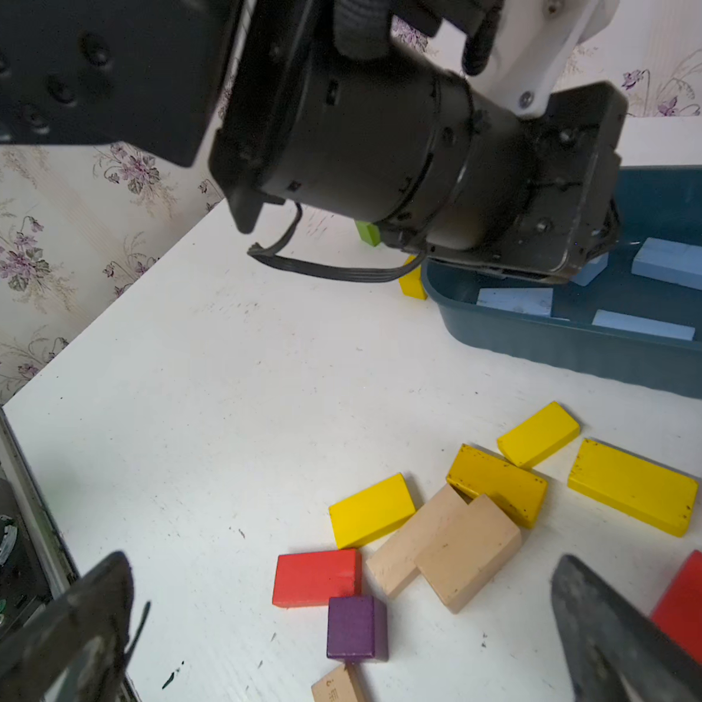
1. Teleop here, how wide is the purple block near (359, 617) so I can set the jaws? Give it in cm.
3.5 centimeters.
